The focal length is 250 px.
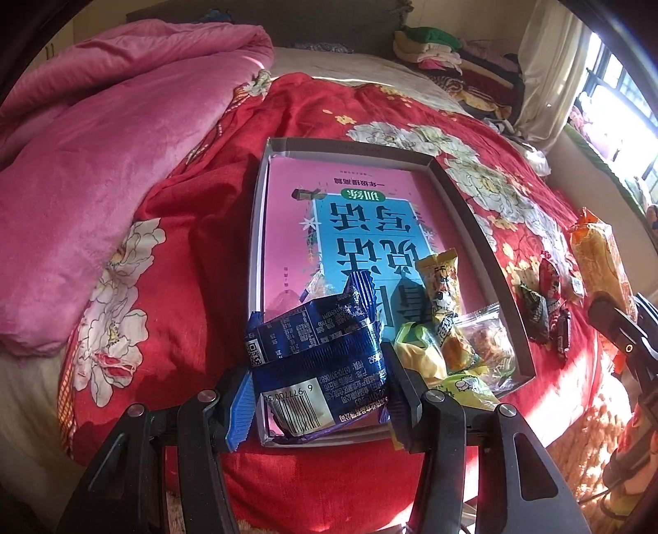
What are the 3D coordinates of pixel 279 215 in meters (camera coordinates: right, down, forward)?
(-0.042, -0.063, 0.234)

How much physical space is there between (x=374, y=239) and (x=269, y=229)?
0.10 m

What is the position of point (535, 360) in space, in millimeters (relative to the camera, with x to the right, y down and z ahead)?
(228, 85, 193)

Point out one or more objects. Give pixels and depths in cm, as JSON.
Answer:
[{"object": "red flowered bedspread", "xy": [184, 214], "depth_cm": 22.6}, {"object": "yellow-green packet", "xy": [415, 353], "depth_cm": 15.3}, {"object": "yellow wrapped snack", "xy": [442, 284], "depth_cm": 18.8}, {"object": "shallow grey cardboard tray", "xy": [470, 240], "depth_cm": 24.5}]

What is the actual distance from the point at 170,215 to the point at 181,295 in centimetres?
9.4

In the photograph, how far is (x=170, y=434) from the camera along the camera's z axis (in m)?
0.06

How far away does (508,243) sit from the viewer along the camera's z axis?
26.2cm

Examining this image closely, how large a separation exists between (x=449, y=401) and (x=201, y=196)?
25.5 cm

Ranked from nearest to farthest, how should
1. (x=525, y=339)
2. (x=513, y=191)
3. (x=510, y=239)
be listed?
(x=525, y=339)
(x=510, y=239)
(x=513, y=191)

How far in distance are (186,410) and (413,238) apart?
0.790ft

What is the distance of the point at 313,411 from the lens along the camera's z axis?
87 mm

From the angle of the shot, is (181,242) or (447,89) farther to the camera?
(447,89)

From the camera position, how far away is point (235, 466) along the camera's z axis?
12.5 cm

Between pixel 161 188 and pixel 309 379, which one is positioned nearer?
pixel 309 379

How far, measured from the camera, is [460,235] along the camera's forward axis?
25.8 cm

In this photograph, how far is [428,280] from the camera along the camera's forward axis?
19.9cm

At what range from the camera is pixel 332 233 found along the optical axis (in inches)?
9.15

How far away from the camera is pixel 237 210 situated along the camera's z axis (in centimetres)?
22.1
